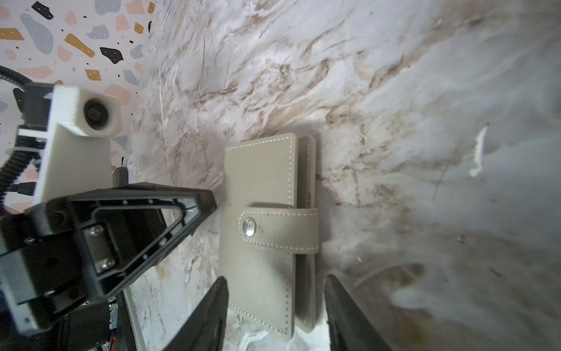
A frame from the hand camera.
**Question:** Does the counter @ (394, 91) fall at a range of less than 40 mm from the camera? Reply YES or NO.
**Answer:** NO

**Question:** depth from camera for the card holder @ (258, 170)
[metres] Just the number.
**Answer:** 0.125

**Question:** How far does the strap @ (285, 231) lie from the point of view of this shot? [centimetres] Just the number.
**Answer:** 10.3

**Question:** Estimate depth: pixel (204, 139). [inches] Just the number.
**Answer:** 8.8

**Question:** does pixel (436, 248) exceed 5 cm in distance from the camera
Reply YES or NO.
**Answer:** YES

